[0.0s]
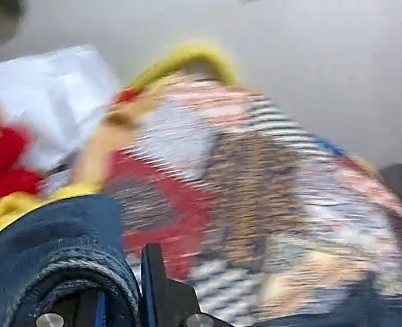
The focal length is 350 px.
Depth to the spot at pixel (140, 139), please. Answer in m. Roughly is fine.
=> 0.6 metres.
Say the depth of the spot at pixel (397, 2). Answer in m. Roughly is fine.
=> 1.3 metres.
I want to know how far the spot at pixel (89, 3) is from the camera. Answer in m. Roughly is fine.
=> 1.4 metres.
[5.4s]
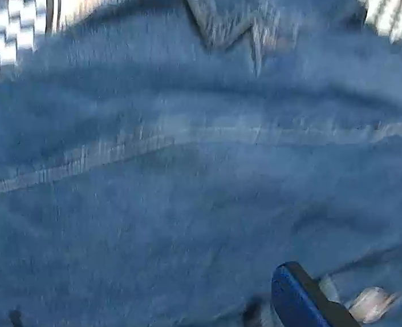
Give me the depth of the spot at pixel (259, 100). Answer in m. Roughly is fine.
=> 0.2 metres.
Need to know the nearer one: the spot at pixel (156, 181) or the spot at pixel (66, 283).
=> The spot at pixel (66, 283).
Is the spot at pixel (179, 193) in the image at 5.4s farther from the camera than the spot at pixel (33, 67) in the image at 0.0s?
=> No.
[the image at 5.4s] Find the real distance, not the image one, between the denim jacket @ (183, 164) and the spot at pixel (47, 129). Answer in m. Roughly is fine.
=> 0.1 metres.
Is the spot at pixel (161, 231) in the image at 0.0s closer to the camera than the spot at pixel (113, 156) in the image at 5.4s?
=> No.
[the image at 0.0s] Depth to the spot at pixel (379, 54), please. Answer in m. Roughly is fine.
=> 1.4 metres.
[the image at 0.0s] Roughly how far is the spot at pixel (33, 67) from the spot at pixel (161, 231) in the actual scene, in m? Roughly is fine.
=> 0.6 metres.
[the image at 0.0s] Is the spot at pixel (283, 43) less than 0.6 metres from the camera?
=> No.
